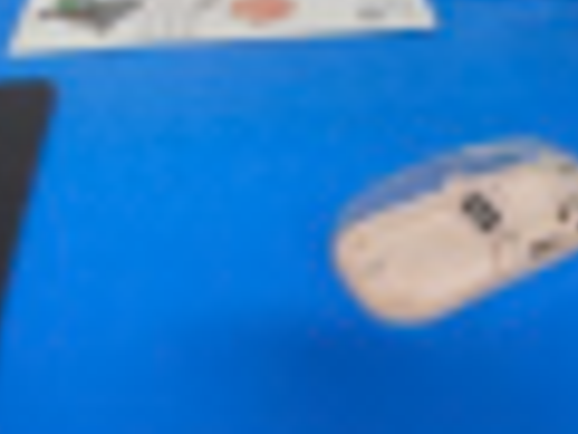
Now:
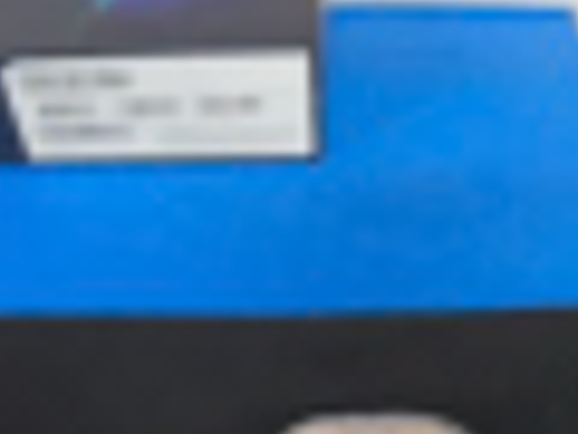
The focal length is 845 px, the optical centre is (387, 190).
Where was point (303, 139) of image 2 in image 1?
out of view
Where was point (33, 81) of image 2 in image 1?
out of view
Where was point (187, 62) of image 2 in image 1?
out of view
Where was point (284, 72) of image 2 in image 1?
out of view
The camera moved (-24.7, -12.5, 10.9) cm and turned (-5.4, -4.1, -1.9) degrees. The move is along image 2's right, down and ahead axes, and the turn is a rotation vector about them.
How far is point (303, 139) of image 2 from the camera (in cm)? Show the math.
Match in image 1: out of view, so can't triangulate
Depth ≈ 28.6 cm
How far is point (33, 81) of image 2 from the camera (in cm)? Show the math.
Match in image 1: out of view, so can't triangulate
Depth ≈ 26.2 cm
